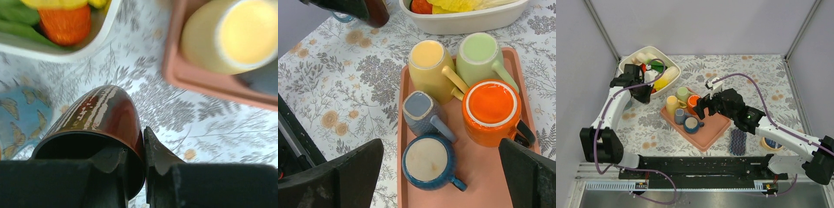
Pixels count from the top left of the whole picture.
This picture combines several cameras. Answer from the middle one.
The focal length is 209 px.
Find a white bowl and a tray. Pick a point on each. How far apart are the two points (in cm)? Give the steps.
White bowl: pixel (467, 22), depth ≈ 40.6 cm
Tray: pixel (486, 201), depth ≈ 32.7 cm
Gap across the image ≈ 32.1 cm
Depth gap = 40.6 − 32.7 = 7.9 cm
Distance = √(gap across the image² + depth gap²) = √(32.1² + 7.9²) = 33.1 cm
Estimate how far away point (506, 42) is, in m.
0.440
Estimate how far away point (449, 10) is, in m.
0.392
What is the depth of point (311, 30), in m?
0.567
